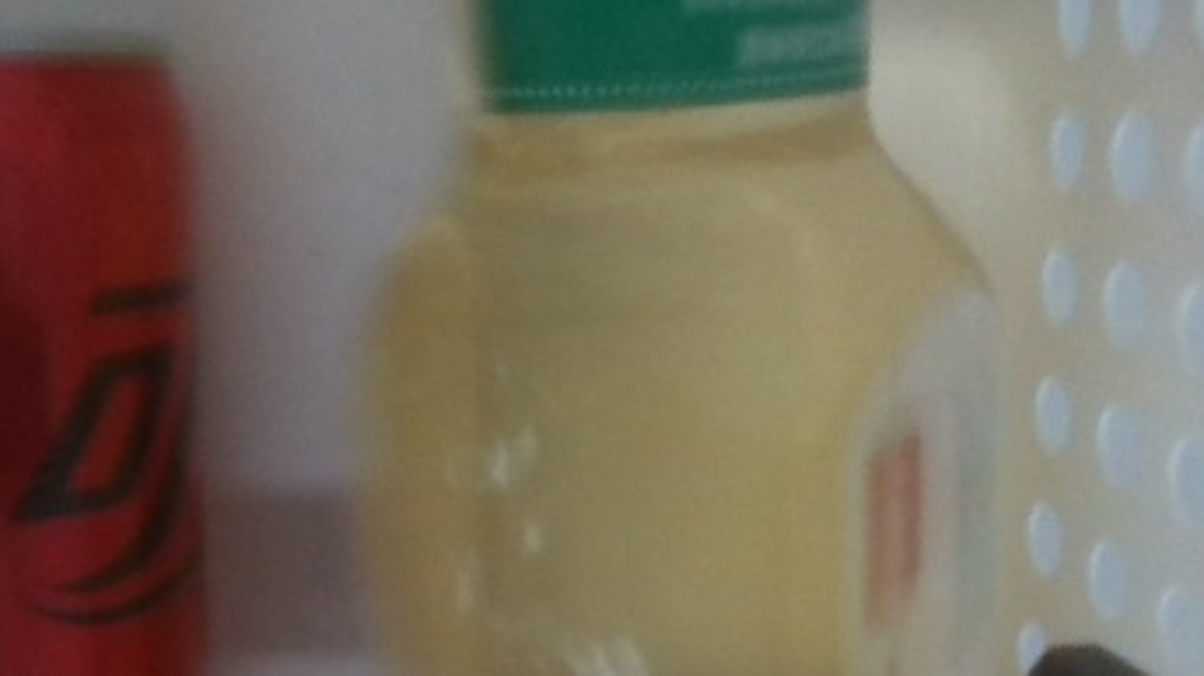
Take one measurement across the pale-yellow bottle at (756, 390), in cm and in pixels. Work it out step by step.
Physical span ≈ 8.2 cm
Edge pixels: (376, 390), (995, 390)
Span in pixels = 995 - 376 = 619 px
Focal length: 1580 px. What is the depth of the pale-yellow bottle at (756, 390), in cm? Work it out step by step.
Depth = focal length * physical span / span in pixels = 1580 * 8.2 / 619 = 20.9 cm
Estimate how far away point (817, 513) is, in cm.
20.4
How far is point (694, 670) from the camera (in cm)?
20.9
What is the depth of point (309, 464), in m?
0.213
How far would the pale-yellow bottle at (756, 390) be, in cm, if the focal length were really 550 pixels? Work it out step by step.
Depth = focal length * physical span / span in pixels = 550 * 8.2 / 619 = 7.3 cm
